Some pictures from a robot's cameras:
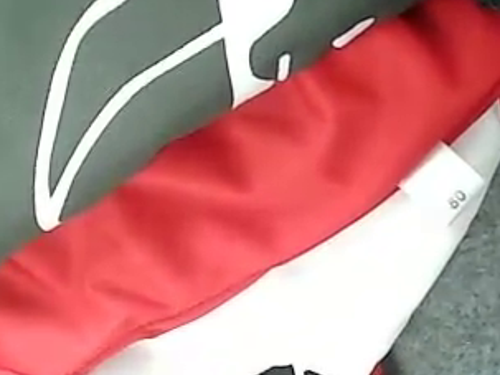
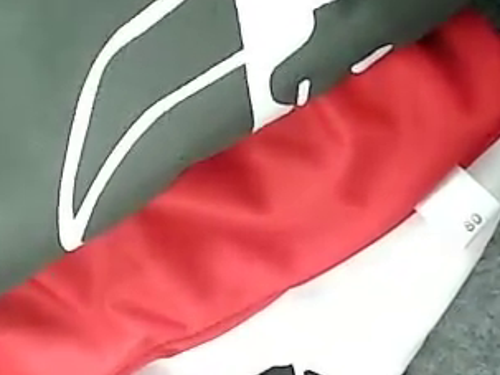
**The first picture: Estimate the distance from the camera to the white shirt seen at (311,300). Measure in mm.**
188

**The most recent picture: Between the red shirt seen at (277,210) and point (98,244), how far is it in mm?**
45

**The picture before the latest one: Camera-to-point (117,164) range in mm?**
170

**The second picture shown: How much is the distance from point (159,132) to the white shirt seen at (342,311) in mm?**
64

